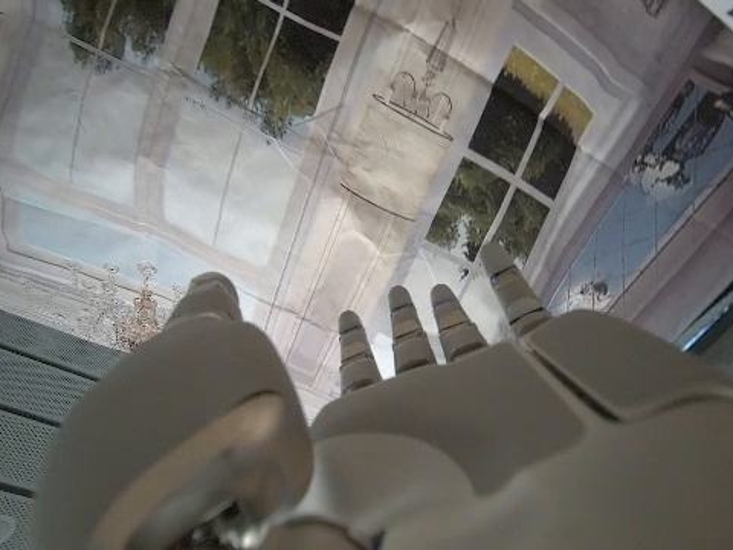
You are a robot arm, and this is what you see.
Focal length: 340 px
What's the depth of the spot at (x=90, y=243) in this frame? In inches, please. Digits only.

20.0

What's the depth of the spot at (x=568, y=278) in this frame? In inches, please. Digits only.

22.8

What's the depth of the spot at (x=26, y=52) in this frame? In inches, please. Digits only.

17.1

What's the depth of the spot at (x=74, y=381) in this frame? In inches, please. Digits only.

49.1

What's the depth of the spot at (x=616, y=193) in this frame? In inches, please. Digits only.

21.0

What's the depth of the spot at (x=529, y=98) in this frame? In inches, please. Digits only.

17.5

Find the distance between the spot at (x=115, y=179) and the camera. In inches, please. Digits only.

17.7

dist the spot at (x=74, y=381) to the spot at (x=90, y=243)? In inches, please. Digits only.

42.1

